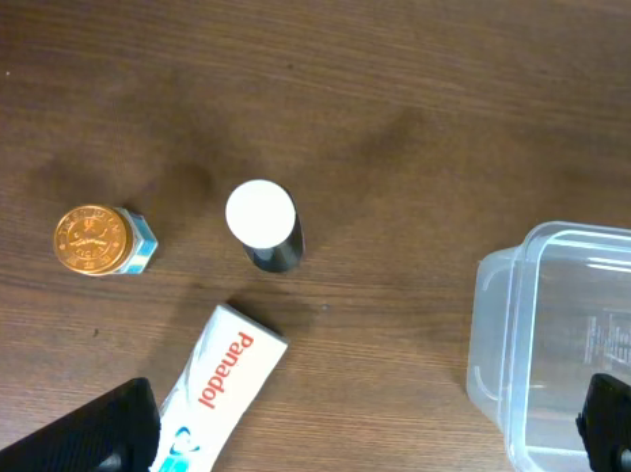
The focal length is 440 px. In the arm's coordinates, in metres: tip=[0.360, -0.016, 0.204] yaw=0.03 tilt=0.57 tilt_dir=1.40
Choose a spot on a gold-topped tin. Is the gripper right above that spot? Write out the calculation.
Gold-topped tin: at (94, 239)
Spot straight below the gripper: (335, 324)
Gap right in the picture ≈ -0.135 m
Gap up in the picture ≈ 0.051 m
Picture right, in the arm's axes = (cos(yaw), sin(yaw)) = (cos(0.03), sin(0.03)) = (1.000, 0.030)
Picture up, in the arm's axes = (-sin(yaw), cos(yaw)) = (-0.030, 1.000)
Move = gap right · picture right + gap up · picture up = -0.135 · (1.000, 0.030) + 0.051 · (-0.030, 1.000) = (-0.137, 0.047) m
Goal = tip + move = (0.360, -0.016) + (-0.137, 0.047) = (0.223, 0.031) m
Distance to move = √((-0.137)² + 0.047²) = 0.145 m
Lined up (within 0.02 m)? 0.145 ≥ 0.02, so no
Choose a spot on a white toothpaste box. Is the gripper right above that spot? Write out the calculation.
White toothpaste box: at (239, 350)
Spot straight below the gripper: (335, 324)
Gap right in the picture ≈ -0.058 m
Gap up in the picture ≈ -0.012 m
Picture right, in the arm's axes = (cos(yaw), sin(yaw)) = (cos(0.03), sin(0.03)) = (1.000, 0.030)
Picture up, in the arm's axes = (-sin(yaw), cos(yaw)) = (-0.030, 1.000)
Move = gap right · picture right + gap up · picture up = -0.058 · (1.000, 0.030) + (-0.012) · (-0.030, 1.000) = (-0.058, -0.014) m
Goal = tip + move = (0.360, -0.016) + (-0.058, -0.014) = (0.302, -0.030) m
Distance to move = √((-0.058)² + (-0.014)²) = 0.060 m
Lined up (within 0.02 m)? 0.060 ≥ 0.02, so no
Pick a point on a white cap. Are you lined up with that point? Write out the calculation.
White cap: at (259, 208)
Spot straight below the gripper: (335, 324)
Gap right in the picture ≈ -0.038 m
Gap up in the picture ≈ 0.060 m
Picture right, in the arm's axes = (cos(yaw), sin(yaw)) = (cos(0.03), sin(0.03)) = (1.000, 0.030)
Picture up, in the arm's axes = (-sin(yaw), cos(yaw)) = (-0.030, 1.000)
Move = gap right · picture right + gap up · picture up = -0.038 · (1.000, 0.030) + 0.060 · (-0.030, 1.000) = (-0.040, 0.059) m
Goal = tip + move = (0.360, -0.016) + (-0.040, 0.059) = (0.320, 0.043) m
Distance to move = √((-0.040)² + 0.059²) = 0.071 m
Lined up (within 0.02 m)? 0.071 ≥ 0.02, so no
